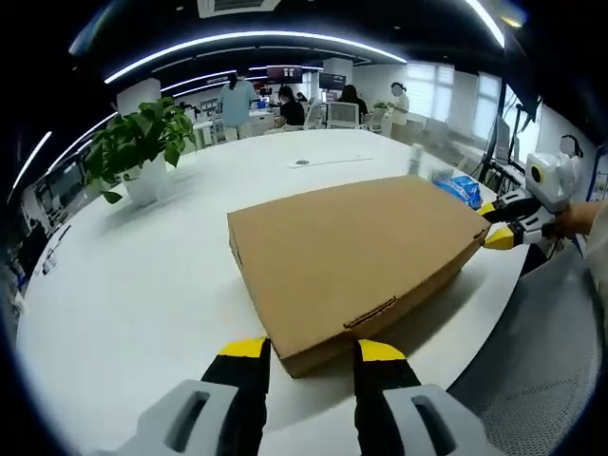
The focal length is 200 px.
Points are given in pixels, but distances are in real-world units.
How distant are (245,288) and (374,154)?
670mm

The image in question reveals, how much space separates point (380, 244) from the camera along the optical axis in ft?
0.484

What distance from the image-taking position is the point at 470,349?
160mm

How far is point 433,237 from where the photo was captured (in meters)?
0.156

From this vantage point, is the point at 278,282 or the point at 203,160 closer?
the point at 278,282

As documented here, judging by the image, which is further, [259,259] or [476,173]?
[476,173]

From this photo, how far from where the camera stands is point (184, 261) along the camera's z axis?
263mm

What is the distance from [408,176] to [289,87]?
277.4cm

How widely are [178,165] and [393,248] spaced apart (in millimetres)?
888

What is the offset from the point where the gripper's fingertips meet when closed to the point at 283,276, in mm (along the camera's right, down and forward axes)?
(-16, -32, 2)

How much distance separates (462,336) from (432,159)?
0.850 meters

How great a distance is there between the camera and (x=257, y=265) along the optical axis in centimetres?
13.4

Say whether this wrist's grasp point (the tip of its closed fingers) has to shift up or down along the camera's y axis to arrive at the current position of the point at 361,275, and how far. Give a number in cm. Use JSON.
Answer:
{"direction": "up", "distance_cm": 3.3}

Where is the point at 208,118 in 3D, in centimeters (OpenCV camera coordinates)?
(-262.2, -323.5, 371.9)

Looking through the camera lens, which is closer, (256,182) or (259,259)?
(259,259)

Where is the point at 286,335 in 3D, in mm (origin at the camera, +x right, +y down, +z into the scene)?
(-14, 46, 97)

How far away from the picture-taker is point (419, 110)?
3385 millimetres

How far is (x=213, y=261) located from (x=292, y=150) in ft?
1.838

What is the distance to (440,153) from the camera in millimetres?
2280

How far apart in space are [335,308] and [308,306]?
0.051 ft

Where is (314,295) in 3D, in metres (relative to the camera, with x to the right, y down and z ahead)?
(0.001, 0.028, 0.115)

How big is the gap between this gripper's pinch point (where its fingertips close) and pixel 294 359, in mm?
32

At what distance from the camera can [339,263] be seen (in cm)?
13.3

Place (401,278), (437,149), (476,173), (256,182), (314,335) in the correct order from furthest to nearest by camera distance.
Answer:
(437,149) > (476,173) > (256,182) > (401,278) > (314,335)

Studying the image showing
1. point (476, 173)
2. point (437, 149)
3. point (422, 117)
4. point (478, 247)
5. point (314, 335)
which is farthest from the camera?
point (422, 117)

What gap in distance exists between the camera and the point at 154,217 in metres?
0.365

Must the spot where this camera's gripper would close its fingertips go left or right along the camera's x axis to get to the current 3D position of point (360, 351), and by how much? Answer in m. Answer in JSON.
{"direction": "right", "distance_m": 0.027}
